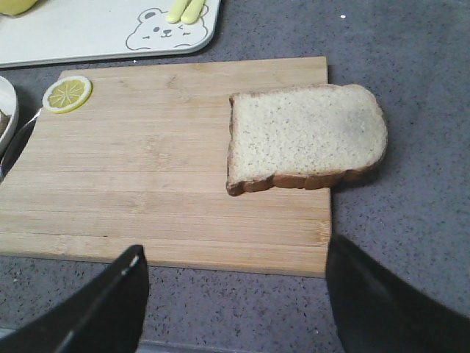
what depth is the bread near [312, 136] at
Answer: The bread near [312, 136] sits about 32 cm away.
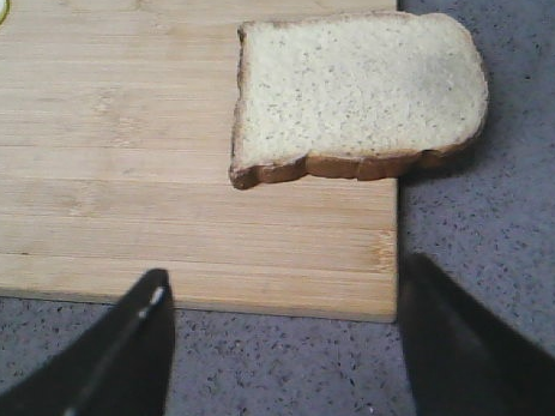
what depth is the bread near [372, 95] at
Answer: The bread near [372, 95] sits about 32 cm away.
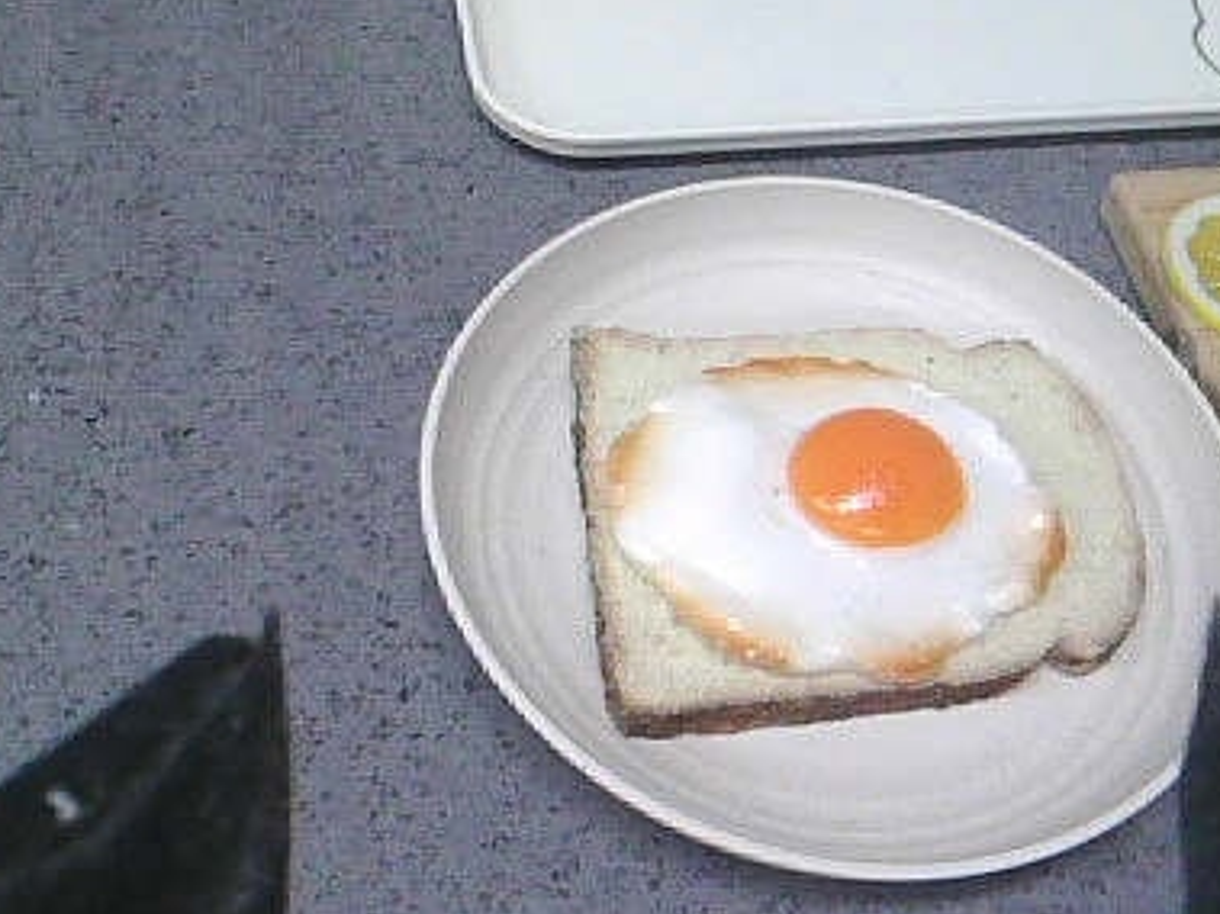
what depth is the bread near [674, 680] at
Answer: The bread near [674, 680] sits about 34 cm away.
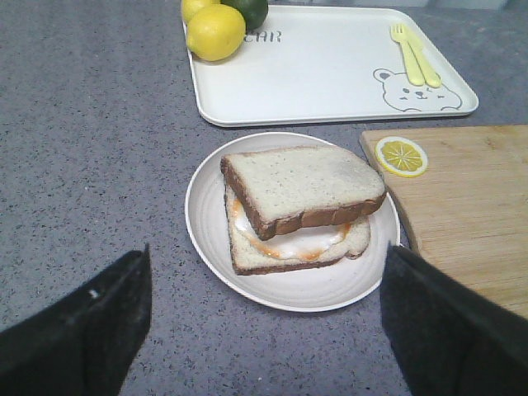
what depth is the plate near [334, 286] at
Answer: The plate near [334, 286] sits about 35 cm away.
